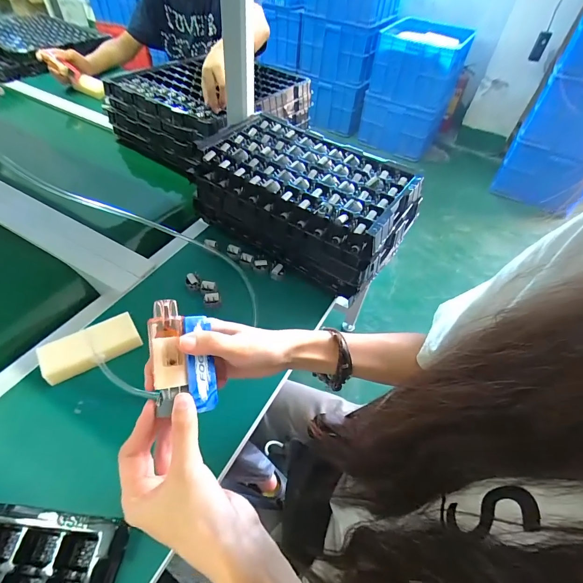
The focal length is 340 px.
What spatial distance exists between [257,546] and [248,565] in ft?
0.041

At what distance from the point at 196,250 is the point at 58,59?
85.1 centimetres

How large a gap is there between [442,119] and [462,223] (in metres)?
0.706

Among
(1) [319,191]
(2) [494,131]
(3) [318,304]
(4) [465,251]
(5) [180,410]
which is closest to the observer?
(5) [180,410]

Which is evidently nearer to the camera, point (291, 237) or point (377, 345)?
point (377, 345)

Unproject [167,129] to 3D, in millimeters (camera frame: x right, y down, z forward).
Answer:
(-276, -363, 765)

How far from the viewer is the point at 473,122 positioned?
6.863 feet

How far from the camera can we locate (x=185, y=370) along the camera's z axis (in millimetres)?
275

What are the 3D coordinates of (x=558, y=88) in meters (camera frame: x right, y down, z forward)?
(1.202, -0.915, 1.543)

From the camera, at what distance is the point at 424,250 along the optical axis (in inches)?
69.98

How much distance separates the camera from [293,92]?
33.94 inches

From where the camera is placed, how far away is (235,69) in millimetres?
671

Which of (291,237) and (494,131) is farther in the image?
(494,131)

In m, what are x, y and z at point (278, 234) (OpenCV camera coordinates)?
(-0.022, -0.094, 0.566)

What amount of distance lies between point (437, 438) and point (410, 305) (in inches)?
46.68

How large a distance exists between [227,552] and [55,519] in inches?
9.58

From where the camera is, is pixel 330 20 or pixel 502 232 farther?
pixel 502 232

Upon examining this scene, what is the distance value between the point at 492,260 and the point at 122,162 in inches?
66.21

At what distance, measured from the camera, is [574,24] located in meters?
1.610

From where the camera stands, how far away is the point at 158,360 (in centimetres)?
26.7

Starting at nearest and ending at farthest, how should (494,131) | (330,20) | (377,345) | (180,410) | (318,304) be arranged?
(180,410)
(377,345)
(318,304)
(330,20)
(494,131)

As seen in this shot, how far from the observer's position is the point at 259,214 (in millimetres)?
557

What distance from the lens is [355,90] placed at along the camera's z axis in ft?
6.506
